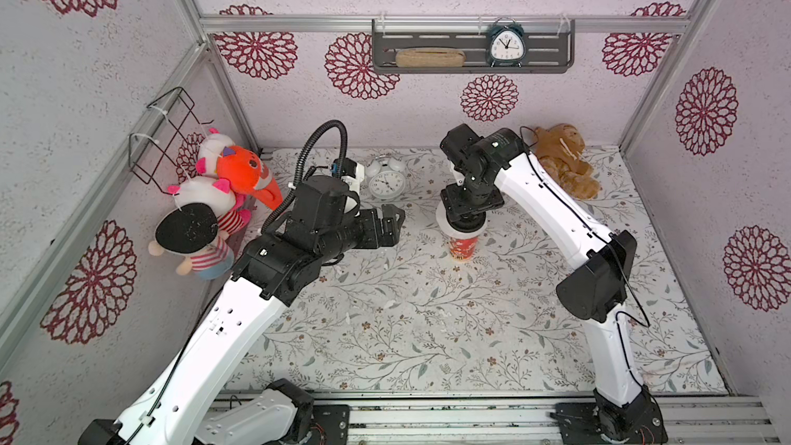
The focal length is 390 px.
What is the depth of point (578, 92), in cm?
113.7
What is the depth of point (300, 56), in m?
1.034
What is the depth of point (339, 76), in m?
1.084
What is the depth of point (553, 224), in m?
0.566
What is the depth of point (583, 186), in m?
1.016
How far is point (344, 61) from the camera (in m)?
1.048
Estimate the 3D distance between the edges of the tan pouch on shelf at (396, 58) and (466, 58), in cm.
16.3
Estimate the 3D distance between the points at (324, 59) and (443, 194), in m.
0.532
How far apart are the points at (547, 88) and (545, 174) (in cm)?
62.6
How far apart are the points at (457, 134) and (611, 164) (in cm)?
74.1
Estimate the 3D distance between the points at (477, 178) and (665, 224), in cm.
77.7
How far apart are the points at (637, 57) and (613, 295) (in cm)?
75.2
